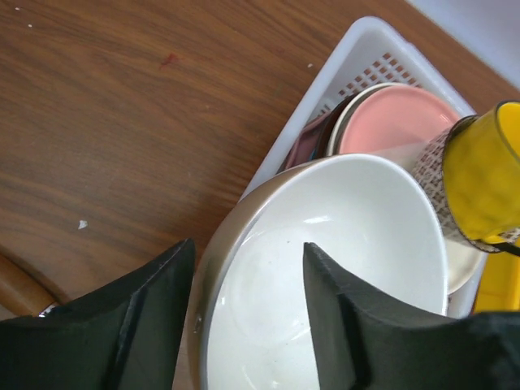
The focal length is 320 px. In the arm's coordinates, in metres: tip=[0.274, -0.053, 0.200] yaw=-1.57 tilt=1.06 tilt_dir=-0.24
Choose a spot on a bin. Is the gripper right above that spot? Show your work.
Bin: at (365, 57)
Where the gripper would land: (180, 250)
Offset right in the picture ≈ 0.173 m
Offset up in the picture ≈ 0.210 m
Picture right, in the arm's axes = (cos(yaw), sin(yaw)) = (cos(-1.57), sin(-1.57)) = (0.001, -1.000)
Picture up, in the arm's axes = (-sin(yaw), cos(yaw)) = (1.000, 0.001)
Move = offset right × picture right + offset up × picture up = 0.173 × (0.001, -1.000) + 0.210 × (1.000, 0.001) = (0.210, -0.173) m
Goal = tip + move = (0.274, -0.053) + (0.210, -0.173) = (0.484, -0.226) m
Length of the move = √(0.210² + (-0.173)²) = 0.272 m
Lined up (within 0.02 m)? 0.272 ≥ 0.02, so no
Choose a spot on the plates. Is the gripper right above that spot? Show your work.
Plates: at (398, 119)
Where the gripper would land: (180, 250)
Offset right in the picture ≈ 0.186 m
Offset up in the picture ≈ 0.129 m
Picture right, in the arm's axes = (cos(yaw), sin(yaw)) = (cos(-1.57), sin(-1.57)) = (0.001, -1.000)
Picture up, in the arm's axes = (-sin(yaw), cos(yaw)) = (1.000, 0.001)
Move = offset right × picture right + offset up × picture up = 0.186 × (0.001, -1.000) + 0.129 × (1.000, 0.001) = (0.129, -0.186) m
Goal = tip + move = (0.274, -0.053) + (0.129, -0.186) = (0.403, -0.239) m
Length of the move = √(0.129² + (-0.186)²) = 0.226 m
Lined up (within 0.02 m)? 0.226 ≥ 0.02, so no
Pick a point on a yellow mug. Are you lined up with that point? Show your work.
Yellow mug: at (487, 175)
Where the gripper would land: (180, 250)
Offset right in the picture ≈ 0.176 m
Offset up in the picture ≈ 0.052 m
Picture right, in the arm's axes = (cos(yaw), sin(yaw)) = (cos(-1.57), sin(-1.57)) = (0.001, -1.000)
Picture up, in the arm's axes = (-sin(yaw), cos(yaw)) = (1.000, 0.001)
Move = offset right × picture right + offset up × picture up = 0.176 × (0.001, -1.000) + 0.052 × (1.000, 0.001) = (0.052, -0.176) m
Goal = tip + move = (0.274, -0.053) + (0.052, -0.176) = (0.326, -0.229) m
Length of the move = √(0.052² + (-0.176)²) = 0.184 m
Lined up (within 0.02 m)? 0.184 ≥ 0.02, so no
